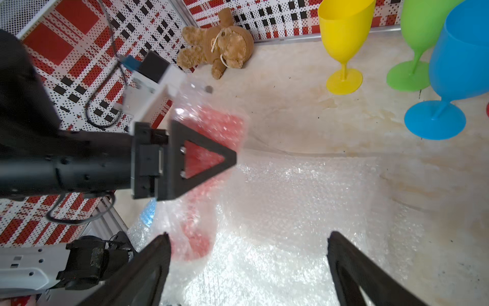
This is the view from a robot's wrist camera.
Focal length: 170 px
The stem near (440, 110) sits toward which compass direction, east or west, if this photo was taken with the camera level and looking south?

west

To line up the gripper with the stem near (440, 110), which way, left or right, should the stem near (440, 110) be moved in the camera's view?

left

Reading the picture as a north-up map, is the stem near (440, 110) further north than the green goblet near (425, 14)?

no

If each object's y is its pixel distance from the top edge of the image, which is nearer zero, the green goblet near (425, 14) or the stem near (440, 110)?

the green goblet

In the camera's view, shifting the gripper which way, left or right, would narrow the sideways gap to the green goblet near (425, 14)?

right

